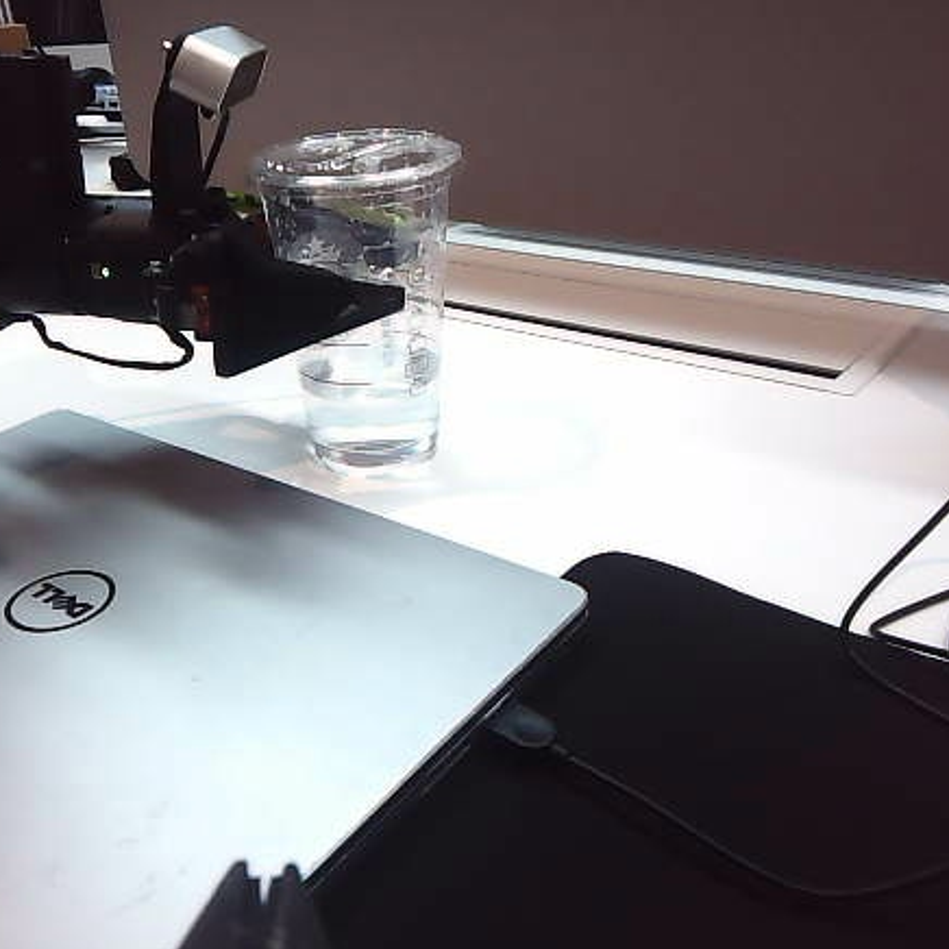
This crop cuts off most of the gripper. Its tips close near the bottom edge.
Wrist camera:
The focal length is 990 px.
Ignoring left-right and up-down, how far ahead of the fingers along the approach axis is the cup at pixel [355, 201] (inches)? 13.3 inches
